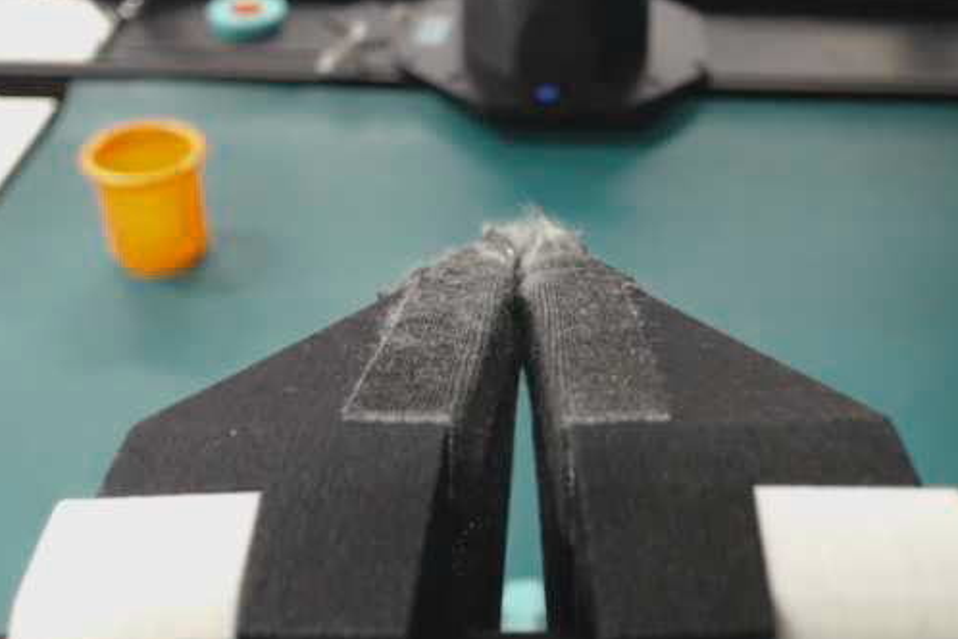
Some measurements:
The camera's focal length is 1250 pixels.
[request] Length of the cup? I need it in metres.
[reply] 0.078
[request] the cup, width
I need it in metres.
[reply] 0.050
